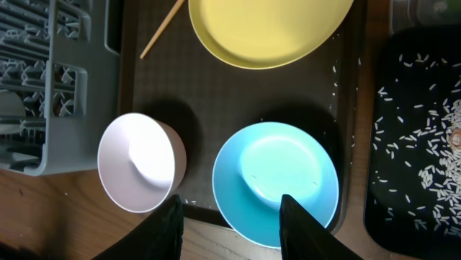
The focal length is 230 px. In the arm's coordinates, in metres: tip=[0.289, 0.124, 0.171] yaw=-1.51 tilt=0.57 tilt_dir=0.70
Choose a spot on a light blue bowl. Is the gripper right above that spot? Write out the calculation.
Light blue bowl: pixel (272, 163)
Spot straight below the gripper: (286, 164)
Error right in the image ≈ -0.015 m
Error up in the image ≈ 0.000 m
Image right, in the arm's axes = (cos(yaw), sin(yaw)) = (cos(-1.51), sin(-1.51)) = (0.061, -0.998)
Image up, in the arm's axes = (-sin(yaw), cos(yaw)) = (0.998, 0.061)
Move = error right · image right + error up · image up = -0.015 · (0.061, -0.998) + 0.000 · (0.998, 0.061) = (-0.001, 0.015) m
Goal = tip + move = (0.289, 0.124) + (-0.001, 0.015) = (0.288, 0.139) m
Distance to move = √((-0.001)² + 0.015²) = 0.015 m
Lined up (within 0.02 m)? 0.015 < 0.02, so yes
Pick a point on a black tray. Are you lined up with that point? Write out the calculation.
Black tray: pixel (209, 97)
Spot straight below the gripper: (286, 164)
Error right in the image ≈ -0.095 m
Error up in the image ≈ 0.079 m
Image right, in the arm's axes = (cos(yaw), sin(yaw)) = (cos(-1.51), sin(-1.51)) = (0.061, -0.998)
Image up, in the arm's axes = (-sin(yaw), cos(yaw)) = (0.998, 0.061)
Move = error right · image right + error up · image up = -0.095 · (0.061, -0.998) + 0.079 · (0.998, 0.061) = (0.073, 0.100) m
Goal = tip + move = (0.289, 0.124) + (0.073, 0.100) = (0.362, 0.224) m
Distance to move = √(0.073² + 0.100²) = 0.124 m
Lined up (within 0.02 m)? 0.124 ≥ 0.02, so no
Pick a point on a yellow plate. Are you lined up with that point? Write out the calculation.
Yellow plate: pixel (260, 33)
Spot straight below the gripper: (286, 164)
Error right in the image ≈ -0.029 m
Error up in the image ≈ 0.148 m
Image right, in the arm's axes = (cos(yaw), sin(yaw)) = (cos(-1.51), sin(-1.51)) = (0.061, -0.998)
Image up, in the arm's axes = (-sin(yaw), cos(yaw)) = (0.998, 0.061)
Move = error right · image right + error up · image up = -0.029 · (0.061, -0.998) + 0.148 · (0.998, 0.061) = (0.146, 0.038) m
Goal = tip + move = (0.289, 0.124) + (0.146, 0.038) = (0.435, 0.162) m
Distance to move = √(0.146² + 0.038²) = 0.151 m
Lined up (within 0.02 m)? 0.151 ≥ 0.02, so no
